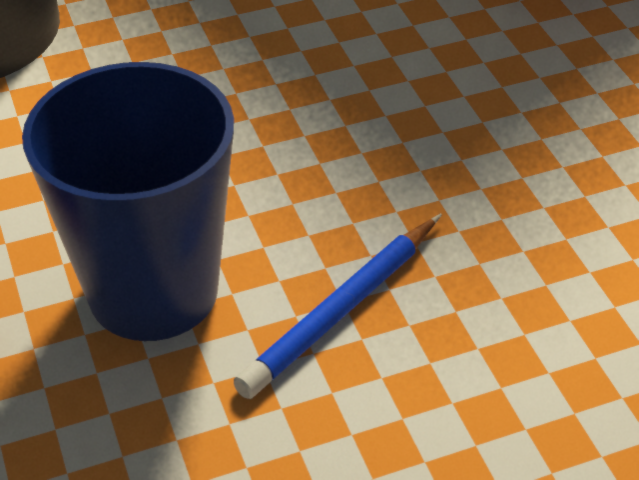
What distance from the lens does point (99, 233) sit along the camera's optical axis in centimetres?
43.1

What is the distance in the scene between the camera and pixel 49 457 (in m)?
0.448

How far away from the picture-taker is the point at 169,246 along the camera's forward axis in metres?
0.441

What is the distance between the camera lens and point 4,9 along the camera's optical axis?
581 millimetres

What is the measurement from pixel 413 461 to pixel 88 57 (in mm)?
285

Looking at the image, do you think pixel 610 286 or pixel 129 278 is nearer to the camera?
pixel 129 278

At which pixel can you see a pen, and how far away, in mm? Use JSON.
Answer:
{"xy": [329, 311], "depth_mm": 484}

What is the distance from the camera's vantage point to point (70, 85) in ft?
1.503

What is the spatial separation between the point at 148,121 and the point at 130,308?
7.4 centimetres

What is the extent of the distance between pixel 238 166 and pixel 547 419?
18.8cm

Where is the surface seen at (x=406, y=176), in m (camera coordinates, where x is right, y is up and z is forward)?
(0.040, 0.029, 0.553)

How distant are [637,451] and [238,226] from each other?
0.193m

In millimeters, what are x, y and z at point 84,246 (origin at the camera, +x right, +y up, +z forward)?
(-86, -2, 442)

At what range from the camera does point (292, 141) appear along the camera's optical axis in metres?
0.570

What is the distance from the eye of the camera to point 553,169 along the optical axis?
556 millimetres

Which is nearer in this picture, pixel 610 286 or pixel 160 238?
pixel 160 238

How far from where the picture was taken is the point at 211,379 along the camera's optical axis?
1.551 ft

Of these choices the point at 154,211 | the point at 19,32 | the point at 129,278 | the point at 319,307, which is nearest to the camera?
the point at 154,211
